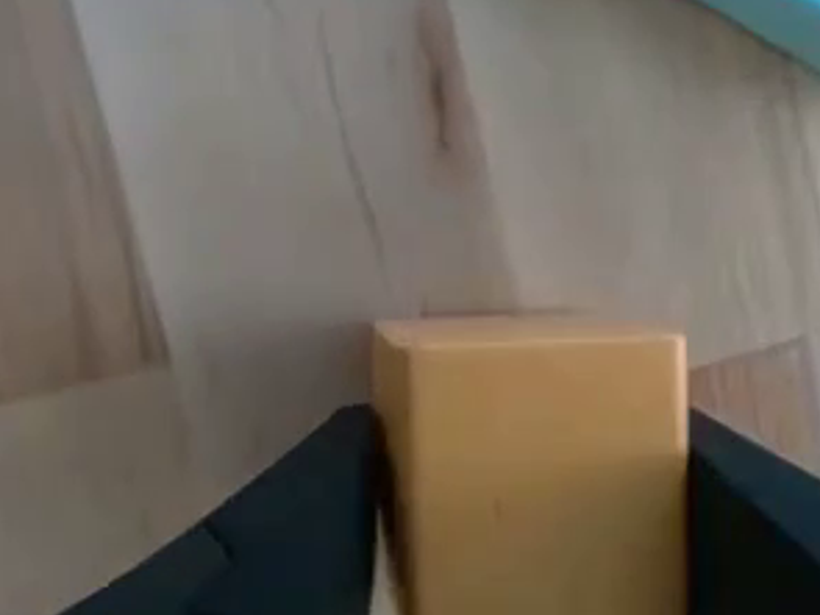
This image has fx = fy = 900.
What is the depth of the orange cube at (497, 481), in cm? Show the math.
True span: about 2.9 cm
Edges: (393, 486), (685, 473)
Span in pixels = sqrt((685 - 393)^2 + (486 - 473)^2) = 292 px
Depth = focal length * true span / span in pixels = 900 * 2.9 / 292 = 8.9 cm
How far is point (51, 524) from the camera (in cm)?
10.9
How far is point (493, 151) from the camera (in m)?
0.12
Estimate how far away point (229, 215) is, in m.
0.11
